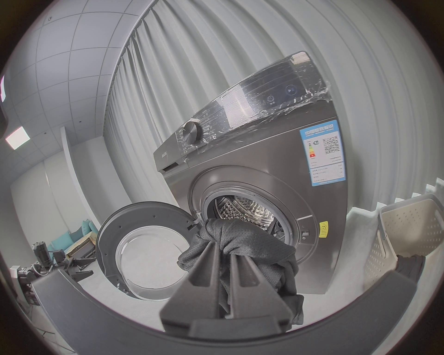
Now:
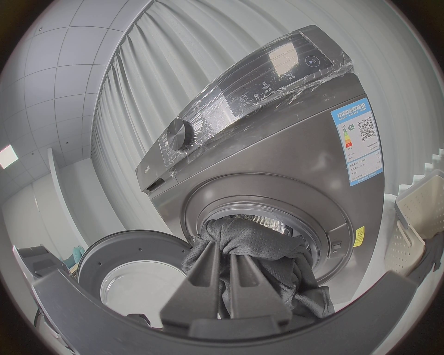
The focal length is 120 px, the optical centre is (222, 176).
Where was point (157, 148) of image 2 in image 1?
[174, 139]
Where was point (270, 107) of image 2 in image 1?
[255, 123]
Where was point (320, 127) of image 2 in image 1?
[291, 140]
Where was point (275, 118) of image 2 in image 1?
[260, 131]
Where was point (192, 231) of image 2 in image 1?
[195, 206]
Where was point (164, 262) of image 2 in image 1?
[172, 229]
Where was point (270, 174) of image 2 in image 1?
[254, 169]
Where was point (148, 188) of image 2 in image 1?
[163, 169]
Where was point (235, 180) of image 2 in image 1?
[230, 170]
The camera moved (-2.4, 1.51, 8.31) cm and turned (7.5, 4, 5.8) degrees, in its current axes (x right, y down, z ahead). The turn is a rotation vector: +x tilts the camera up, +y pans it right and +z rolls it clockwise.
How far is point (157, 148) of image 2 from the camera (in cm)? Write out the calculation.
Same point in image 1: (174, 139)
Lens distortion: too large to triangulate
Estimated depth ~ 27.6 cm
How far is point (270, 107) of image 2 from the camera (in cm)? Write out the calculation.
Same point in image 1: (255, 123)
Lens distortion: too large to triangulate
Estimated depth ~ 13.8 cm
